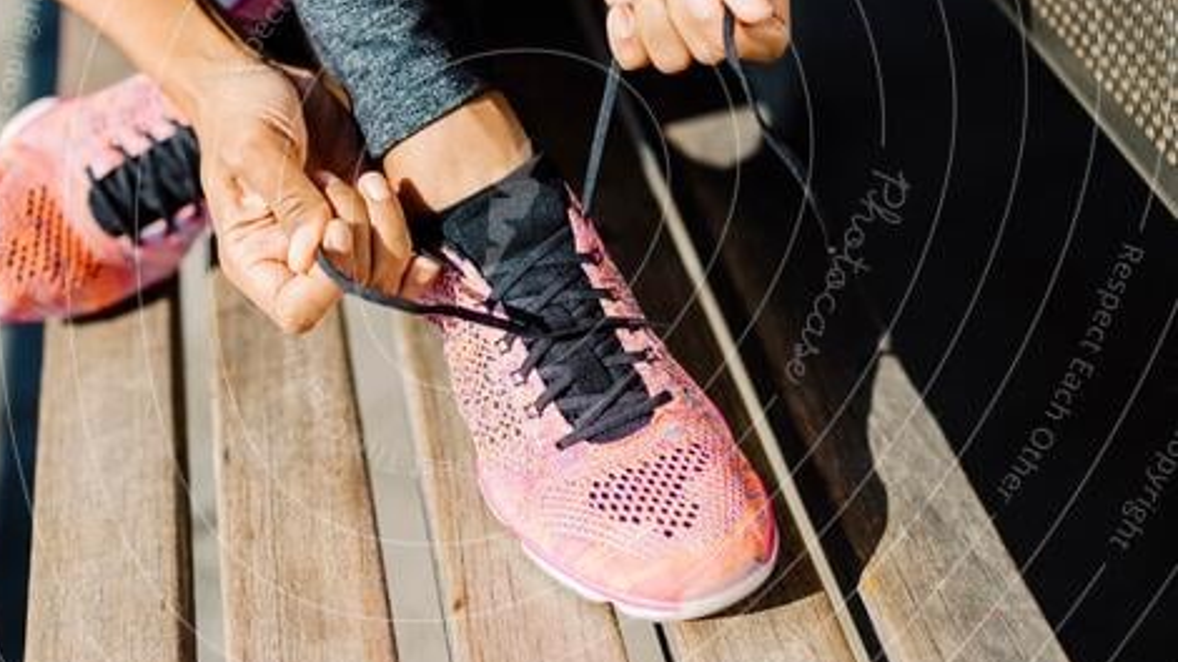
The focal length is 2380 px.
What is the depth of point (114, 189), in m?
1.160
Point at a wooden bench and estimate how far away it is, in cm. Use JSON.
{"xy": [479, 643], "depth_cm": 96.4}
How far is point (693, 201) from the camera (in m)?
1.171
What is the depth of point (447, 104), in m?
0.983
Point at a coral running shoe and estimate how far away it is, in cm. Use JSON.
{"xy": [590, 412], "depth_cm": 99.6}
